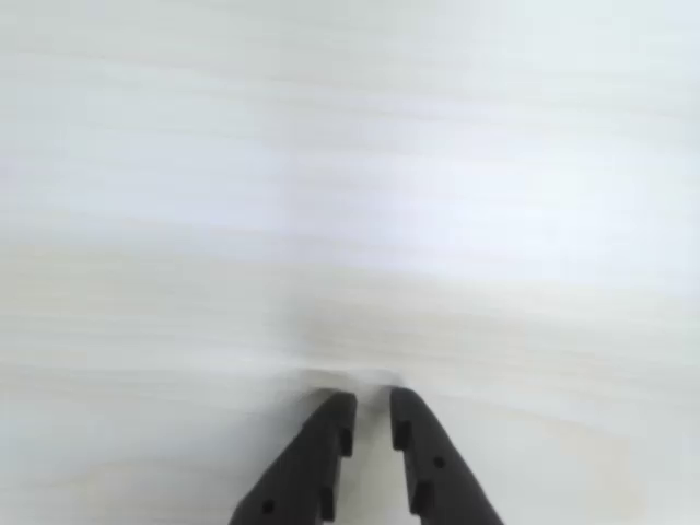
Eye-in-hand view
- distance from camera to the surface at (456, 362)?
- 127 mm.
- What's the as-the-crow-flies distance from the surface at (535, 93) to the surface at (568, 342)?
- 83 mm.
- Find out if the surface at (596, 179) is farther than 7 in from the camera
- No.
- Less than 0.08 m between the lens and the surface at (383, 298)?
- No.
